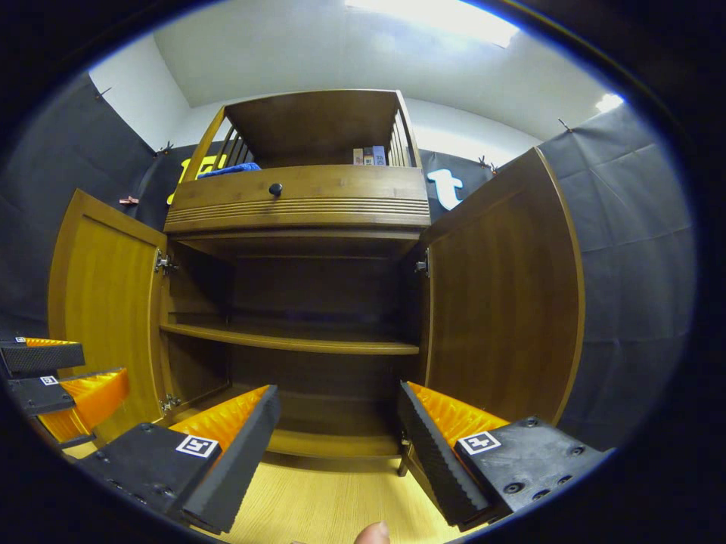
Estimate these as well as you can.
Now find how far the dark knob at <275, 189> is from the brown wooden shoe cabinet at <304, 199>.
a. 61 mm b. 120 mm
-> a. 61 mm
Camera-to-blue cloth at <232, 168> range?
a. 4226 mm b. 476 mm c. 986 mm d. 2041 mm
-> b. 476 mm
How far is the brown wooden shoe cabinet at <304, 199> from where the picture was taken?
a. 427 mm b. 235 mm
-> a. 427 mm
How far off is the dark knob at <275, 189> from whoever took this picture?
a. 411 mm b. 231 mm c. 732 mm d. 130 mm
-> a. 411 mm
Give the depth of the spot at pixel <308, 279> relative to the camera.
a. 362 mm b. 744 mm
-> b. 744 mm
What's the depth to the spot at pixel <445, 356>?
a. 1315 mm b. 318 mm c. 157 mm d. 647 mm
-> b. 318 mm
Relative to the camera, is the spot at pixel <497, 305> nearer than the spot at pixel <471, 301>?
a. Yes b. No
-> a. Yes
